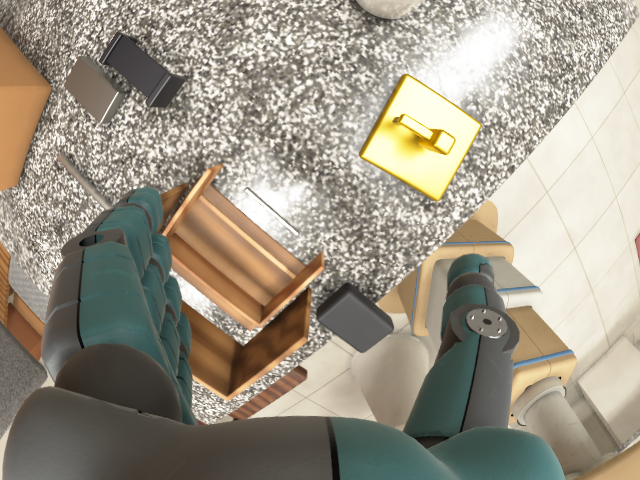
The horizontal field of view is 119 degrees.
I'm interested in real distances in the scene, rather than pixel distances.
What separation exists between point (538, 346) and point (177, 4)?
0.90 meters

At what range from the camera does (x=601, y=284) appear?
144.1cm

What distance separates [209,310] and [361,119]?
1.272ft

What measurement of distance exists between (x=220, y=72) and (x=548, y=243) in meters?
1.70

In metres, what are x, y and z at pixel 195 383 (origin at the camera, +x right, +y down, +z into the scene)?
(-0.264, 0.304, 0.567)

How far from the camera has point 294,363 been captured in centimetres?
53.4

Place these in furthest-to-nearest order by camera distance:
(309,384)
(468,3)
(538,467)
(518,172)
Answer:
(309,384) > (518,172) > (468,3) > (538,467)

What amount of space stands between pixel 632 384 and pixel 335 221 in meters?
2.78

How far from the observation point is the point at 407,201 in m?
0.42

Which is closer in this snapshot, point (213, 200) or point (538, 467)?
point (538, 467)

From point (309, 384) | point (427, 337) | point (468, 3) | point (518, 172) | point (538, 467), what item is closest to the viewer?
point (538, 467)

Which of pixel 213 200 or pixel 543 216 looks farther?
pixel 543 216

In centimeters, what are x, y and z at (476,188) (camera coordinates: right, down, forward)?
(23.2, -7.6, 41.1)

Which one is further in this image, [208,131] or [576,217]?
[576,217]

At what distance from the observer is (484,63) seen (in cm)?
34.4

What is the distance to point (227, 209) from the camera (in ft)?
1.40

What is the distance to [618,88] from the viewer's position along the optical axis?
1.00m

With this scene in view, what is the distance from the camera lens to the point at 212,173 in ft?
1.15

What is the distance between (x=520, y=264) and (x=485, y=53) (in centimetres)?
139.4

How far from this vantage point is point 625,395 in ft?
4.24

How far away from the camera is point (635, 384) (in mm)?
1267

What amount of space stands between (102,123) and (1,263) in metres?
1.35

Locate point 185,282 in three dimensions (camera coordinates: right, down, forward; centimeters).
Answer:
(-22.4, 7.1, 47.6)
